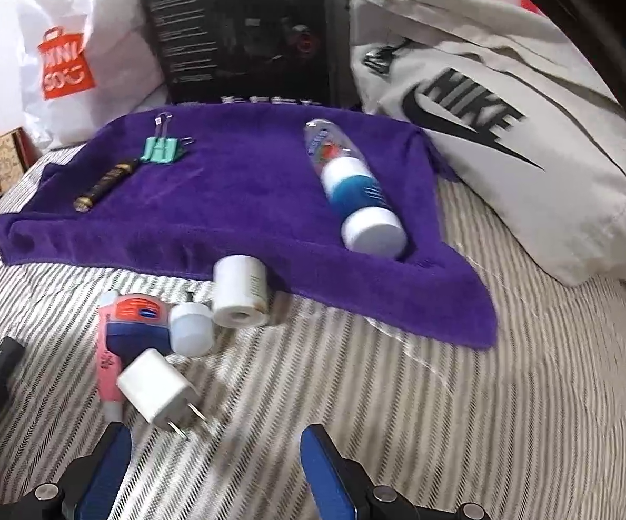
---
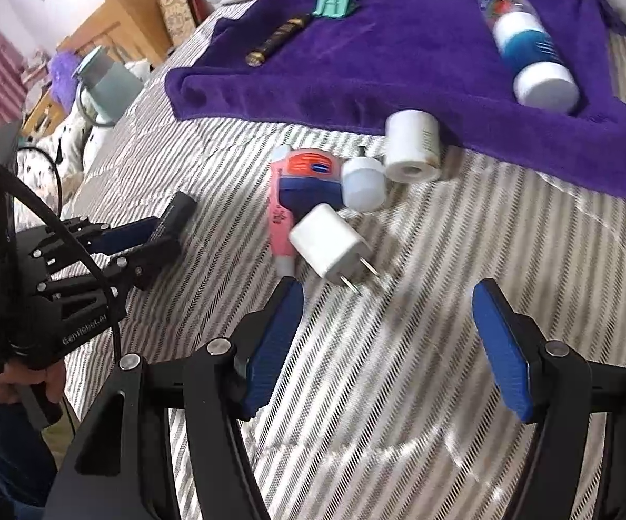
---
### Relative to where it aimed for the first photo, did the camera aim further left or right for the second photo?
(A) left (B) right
A

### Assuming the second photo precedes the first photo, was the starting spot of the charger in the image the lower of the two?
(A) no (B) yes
A

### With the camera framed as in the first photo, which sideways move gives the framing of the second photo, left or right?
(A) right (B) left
B

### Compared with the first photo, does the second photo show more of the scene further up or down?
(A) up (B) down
B

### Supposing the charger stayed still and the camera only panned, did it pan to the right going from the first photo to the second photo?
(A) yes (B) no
B

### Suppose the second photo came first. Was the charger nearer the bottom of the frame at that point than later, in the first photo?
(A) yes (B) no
B

